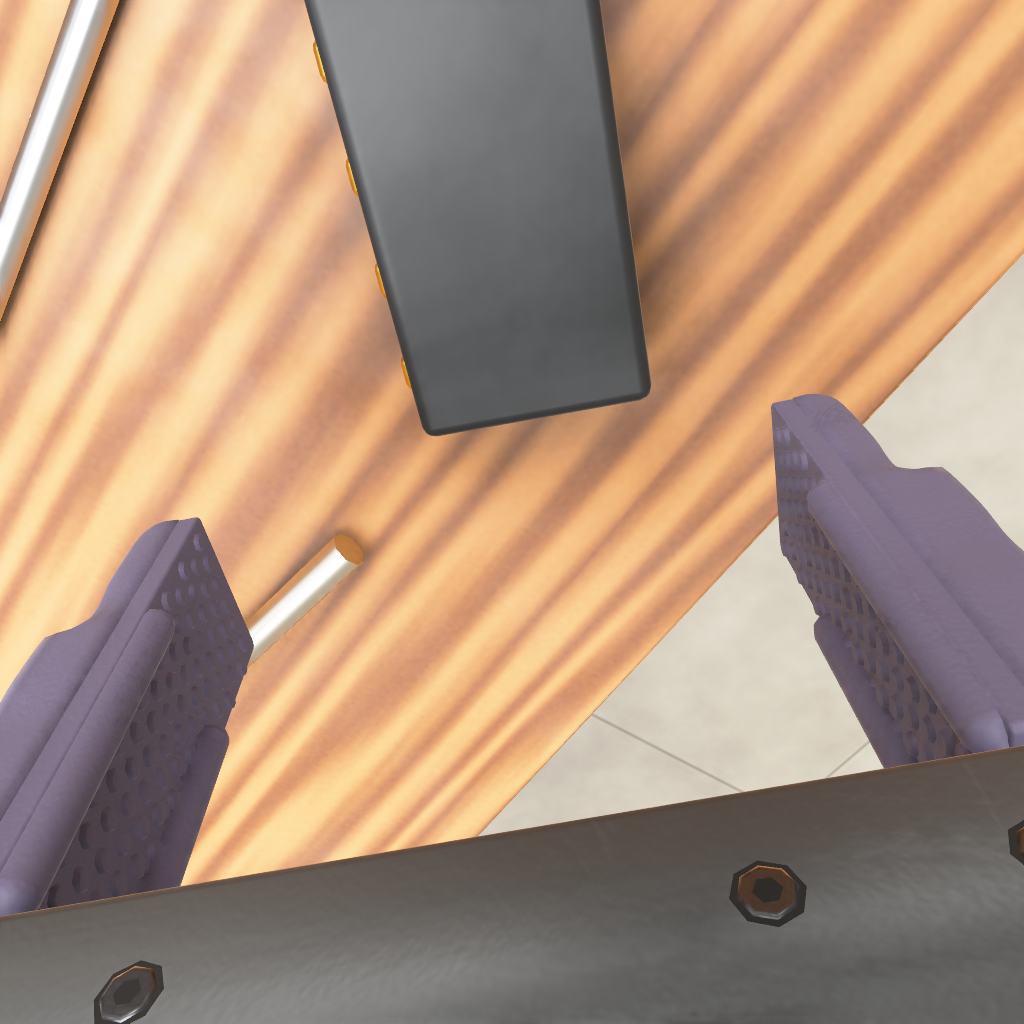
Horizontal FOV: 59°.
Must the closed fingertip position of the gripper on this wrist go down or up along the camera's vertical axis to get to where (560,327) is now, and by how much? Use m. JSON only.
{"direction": "up", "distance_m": 0.040}

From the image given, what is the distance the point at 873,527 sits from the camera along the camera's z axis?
0.108 meters

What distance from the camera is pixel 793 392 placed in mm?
217

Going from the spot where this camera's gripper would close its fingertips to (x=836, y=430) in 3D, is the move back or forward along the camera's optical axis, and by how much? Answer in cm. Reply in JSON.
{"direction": "back", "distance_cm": 2.4}

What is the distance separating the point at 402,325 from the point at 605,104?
5.6 cm

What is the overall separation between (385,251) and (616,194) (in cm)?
4.5

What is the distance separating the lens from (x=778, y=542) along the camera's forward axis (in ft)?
3.629

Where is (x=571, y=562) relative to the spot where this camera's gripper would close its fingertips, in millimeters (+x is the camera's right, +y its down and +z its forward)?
(19, 10, 89)

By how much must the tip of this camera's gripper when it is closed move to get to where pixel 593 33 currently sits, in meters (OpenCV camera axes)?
(0.017, -0.085, 0.001)

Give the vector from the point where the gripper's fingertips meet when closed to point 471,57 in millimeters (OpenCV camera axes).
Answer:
(-4, -82, 3)

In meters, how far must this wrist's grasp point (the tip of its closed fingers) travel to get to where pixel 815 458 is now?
0.054

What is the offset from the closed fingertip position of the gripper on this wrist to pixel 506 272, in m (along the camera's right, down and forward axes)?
(0.002, -0.050, 0.022)

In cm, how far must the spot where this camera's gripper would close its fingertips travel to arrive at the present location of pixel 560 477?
7.8

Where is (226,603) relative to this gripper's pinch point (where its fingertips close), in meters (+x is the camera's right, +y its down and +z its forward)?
(-0.046, 0.012, -0.001)

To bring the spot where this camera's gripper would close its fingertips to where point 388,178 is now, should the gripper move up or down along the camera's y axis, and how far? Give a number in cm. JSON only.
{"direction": "up", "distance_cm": 6.5}

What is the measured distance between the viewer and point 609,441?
0.735 ft

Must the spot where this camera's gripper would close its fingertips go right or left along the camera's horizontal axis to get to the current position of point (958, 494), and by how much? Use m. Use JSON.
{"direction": "right", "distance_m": 0.057}

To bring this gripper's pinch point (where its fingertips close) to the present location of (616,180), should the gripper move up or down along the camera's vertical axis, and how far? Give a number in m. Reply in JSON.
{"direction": "up", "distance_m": 0.065}

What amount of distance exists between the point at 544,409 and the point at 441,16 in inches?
2.95

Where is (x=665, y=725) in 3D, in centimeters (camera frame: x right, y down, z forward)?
(21.5, 29.9, 126.1)
